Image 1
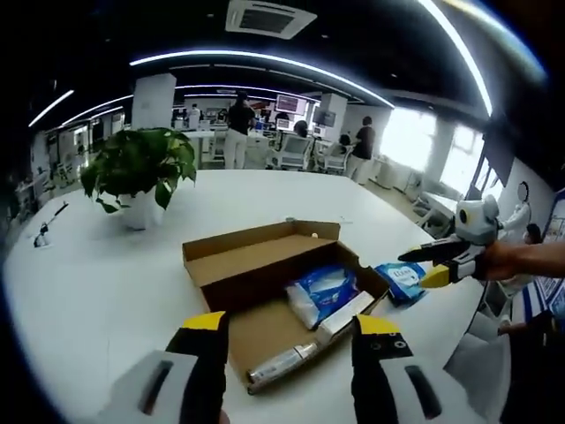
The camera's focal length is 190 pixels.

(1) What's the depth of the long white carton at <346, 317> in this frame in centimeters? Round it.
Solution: 26 centimeters
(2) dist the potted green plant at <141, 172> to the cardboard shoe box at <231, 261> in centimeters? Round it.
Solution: 31 centimeters
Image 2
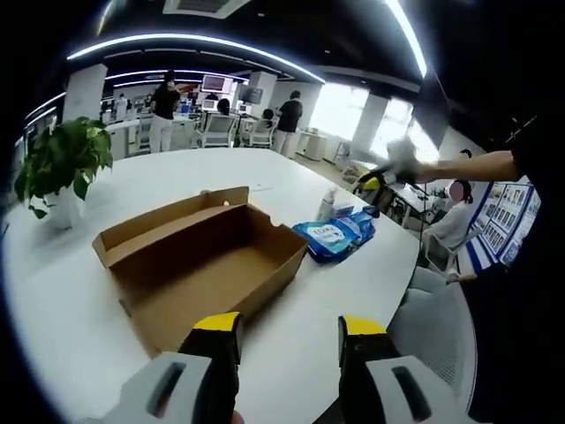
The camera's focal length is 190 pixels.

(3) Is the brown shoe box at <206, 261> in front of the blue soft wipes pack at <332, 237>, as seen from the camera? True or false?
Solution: true
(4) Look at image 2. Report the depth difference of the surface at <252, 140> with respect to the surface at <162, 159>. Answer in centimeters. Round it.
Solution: 216 centimeters
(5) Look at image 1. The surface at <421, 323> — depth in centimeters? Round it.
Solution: 32 centimeters
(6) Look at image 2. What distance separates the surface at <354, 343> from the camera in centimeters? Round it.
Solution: 7 centimeters
